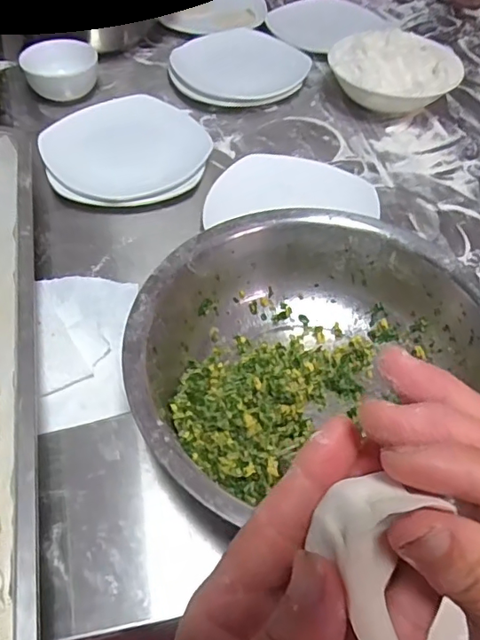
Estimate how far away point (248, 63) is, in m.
0.730
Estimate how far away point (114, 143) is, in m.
0.596
